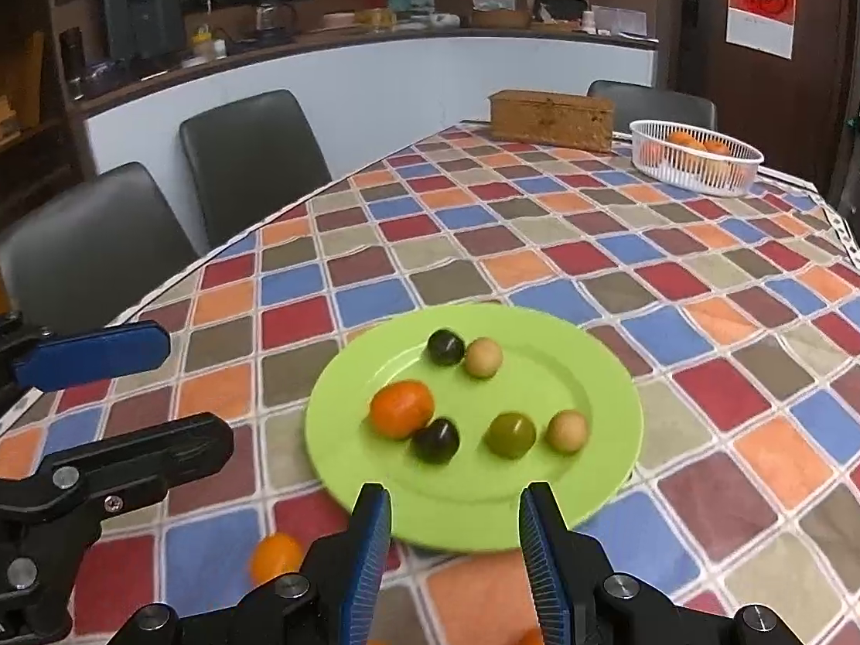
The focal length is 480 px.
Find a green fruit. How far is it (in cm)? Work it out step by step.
Pixel: (510, 437)
Endpoints: (501, 455), (522, 413)
Apparent size = sqrt((522 - 501)^2 + (455 - 413)^2) = 47 px
Actual size ≈ 2.8 cm
Distance from the camera = focal length * actual size / apparent size = 480 * 2.8 / 47 = 28.6 cm
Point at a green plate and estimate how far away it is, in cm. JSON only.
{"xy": [458, 503], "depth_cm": 25.9}
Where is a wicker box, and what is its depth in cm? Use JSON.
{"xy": [523, 116], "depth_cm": 86.7}
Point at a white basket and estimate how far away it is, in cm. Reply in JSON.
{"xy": [677, 165], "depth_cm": 71.5}
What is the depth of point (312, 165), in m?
1.135
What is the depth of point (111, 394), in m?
0.351
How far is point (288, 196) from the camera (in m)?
1.087
